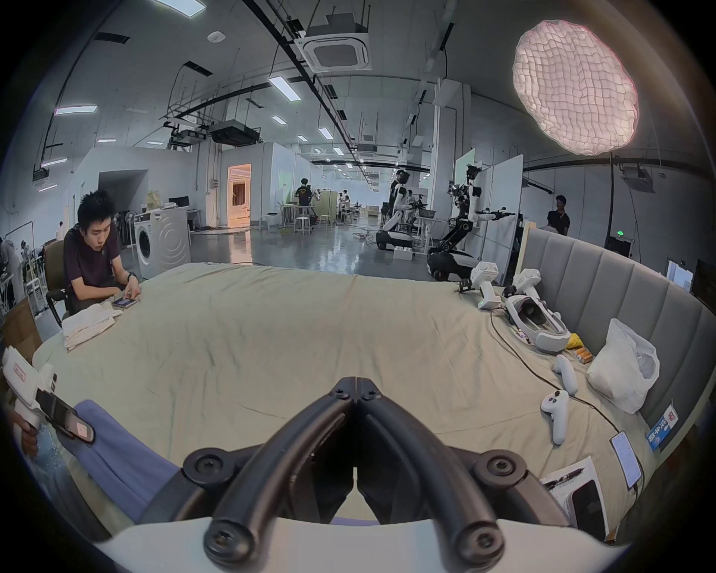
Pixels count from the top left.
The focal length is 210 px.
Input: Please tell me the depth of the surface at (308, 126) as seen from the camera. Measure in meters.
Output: 5.675 m
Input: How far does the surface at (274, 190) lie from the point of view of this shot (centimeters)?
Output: 609.7 cm
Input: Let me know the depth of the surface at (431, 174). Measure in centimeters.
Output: 520.0 cm
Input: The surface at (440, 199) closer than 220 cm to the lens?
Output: no
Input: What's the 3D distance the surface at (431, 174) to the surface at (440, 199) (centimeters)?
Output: 83.1 cm
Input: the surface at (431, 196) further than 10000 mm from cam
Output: no
